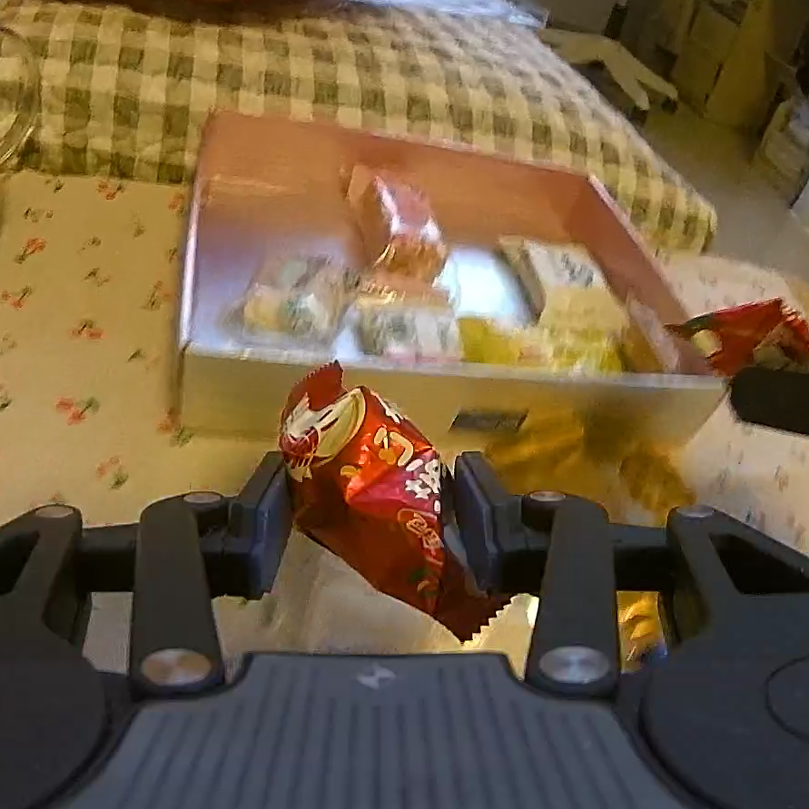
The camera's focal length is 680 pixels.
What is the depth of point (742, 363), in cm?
19.2
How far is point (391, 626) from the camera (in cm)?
20.2
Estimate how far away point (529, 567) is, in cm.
9.8
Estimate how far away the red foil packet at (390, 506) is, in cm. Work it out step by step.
Physical size ≈ 3.0 cm
Edges: (347, 562), (434, 451)
Apparent size = √((434 − 347)² + (562 − 451)²) = 141 px
Depth = focal length × physical size ÷ apparent size = 680 × 3.0 ÷ 141 = 14.5 cm
